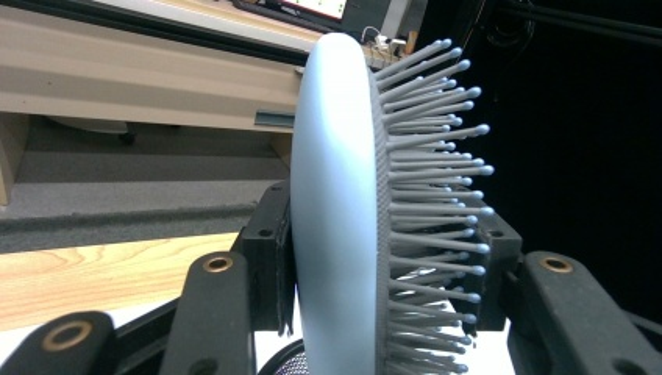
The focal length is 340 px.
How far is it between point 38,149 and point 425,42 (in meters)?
1.577

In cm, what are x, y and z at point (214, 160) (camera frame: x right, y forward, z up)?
(-58.7, 171.5, 13.4)

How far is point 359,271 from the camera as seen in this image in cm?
7.1

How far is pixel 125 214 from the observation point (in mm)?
1206

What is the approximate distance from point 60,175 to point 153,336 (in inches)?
61.35

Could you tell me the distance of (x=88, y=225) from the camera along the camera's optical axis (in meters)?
1.110

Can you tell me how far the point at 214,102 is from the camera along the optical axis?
1.248 m

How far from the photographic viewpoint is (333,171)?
0.070 meters

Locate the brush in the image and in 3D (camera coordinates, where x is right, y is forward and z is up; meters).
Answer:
(336, 194), at (0.001, 0.070, -0.002)

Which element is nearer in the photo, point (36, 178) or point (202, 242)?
point (202, 242)

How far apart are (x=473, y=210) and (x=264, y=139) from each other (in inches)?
82.04

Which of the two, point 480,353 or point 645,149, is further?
point 645,149

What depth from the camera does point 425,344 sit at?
0.082m

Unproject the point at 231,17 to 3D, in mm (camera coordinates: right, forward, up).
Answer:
(-329, 1123, 563)

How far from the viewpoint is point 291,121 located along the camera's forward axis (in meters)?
1.447

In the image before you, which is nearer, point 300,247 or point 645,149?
point 300,247

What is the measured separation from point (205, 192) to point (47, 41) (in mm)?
724

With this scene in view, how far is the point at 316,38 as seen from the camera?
130.3cm
